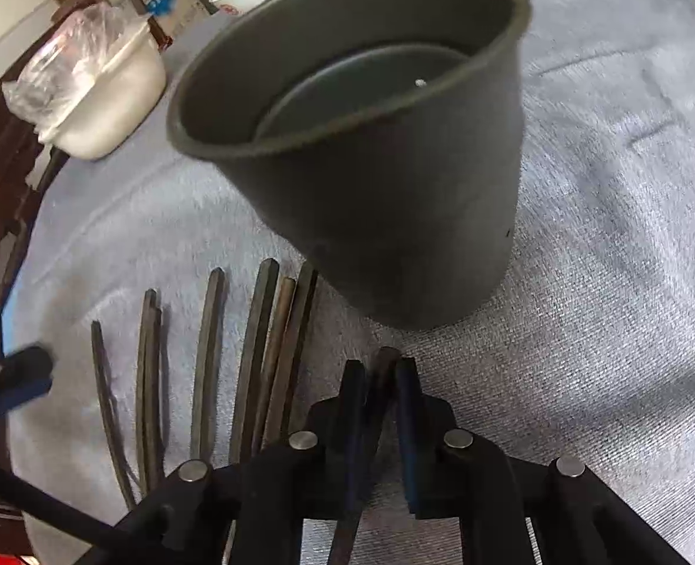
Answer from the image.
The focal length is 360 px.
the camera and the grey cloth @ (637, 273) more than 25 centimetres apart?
No
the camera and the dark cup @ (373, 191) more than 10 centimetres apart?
No
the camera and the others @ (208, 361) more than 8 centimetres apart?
Yes
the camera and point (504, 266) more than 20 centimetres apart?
No
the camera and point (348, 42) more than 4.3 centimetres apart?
Yes
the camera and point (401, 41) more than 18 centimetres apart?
No
